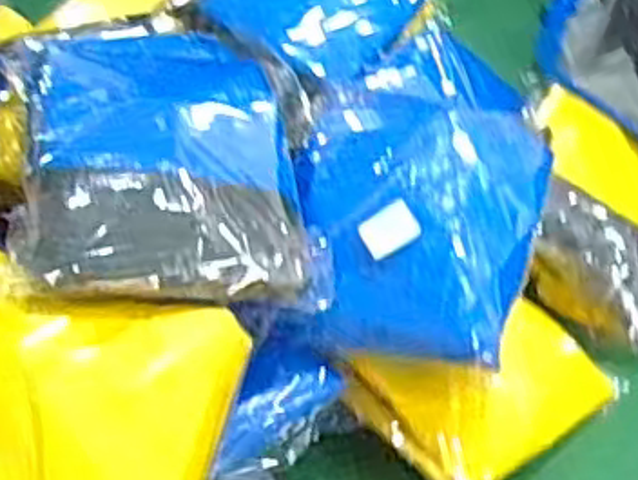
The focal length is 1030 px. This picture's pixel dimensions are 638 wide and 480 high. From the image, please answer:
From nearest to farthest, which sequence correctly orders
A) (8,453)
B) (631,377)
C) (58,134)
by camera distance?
(8,453)
(58,134)
(631,377)

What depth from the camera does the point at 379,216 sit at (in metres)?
0.77

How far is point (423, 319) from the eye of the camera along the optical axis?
2.439 feet

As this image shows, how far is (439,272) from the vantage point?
0.76m

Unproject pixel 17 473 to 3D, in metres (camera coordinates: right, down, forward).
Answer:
(-0.187, 0.145, 0.633)

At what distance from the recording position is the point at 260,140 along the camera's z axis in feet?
2.61

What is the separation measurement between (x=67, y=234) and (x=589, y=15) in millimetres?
870

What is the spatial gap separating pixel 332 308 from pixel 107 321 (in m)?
0.16

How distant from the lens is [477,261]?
760mm

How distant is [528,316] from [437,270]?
0.12m

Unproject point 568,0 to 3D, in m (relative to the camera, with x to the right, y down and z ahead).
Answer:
(0.322, -0.310, 1.353)

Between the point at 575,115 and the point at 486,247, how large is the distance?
0.953ft

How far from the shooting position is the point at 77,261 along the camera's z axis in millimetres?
690

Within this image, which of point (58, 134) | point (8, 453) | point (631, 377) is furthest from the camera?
point (631, 377)

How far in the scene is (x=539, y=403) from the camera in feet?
2.63

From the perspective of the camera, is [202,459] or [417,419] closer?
[202,459]

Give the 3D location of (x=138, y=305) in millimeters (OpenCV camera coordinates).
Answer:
(-122, 44, 697)

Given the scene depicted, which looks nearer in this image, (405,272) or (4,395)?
(4,395)

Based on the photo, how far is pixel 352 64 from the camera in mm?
1080

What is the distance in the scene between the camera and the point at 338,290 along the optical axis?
2.470ft

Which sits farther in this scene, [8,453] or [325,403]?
[325,403]

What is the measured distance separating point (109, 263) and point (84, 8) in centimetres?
100.8

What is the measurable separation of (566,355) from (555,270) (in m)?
0.10
